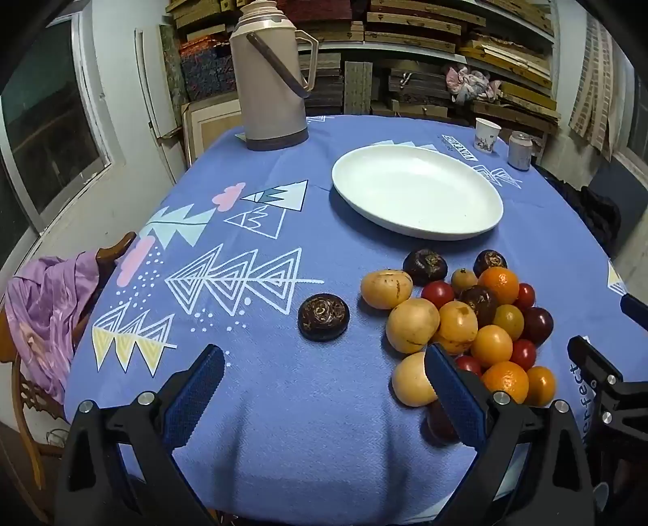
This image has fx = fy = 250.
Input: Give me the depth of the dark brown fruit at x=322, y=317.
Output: 20.2cm
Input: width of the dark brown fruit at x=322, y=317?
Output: 4.3cm
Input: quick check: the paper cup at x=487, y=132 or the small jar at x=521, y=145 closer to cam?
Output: the small jar
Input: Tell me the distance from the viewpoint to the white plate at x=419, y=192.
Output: 34.5cm
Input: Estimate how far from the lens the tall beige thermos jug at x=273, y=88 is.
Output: 40.5cm
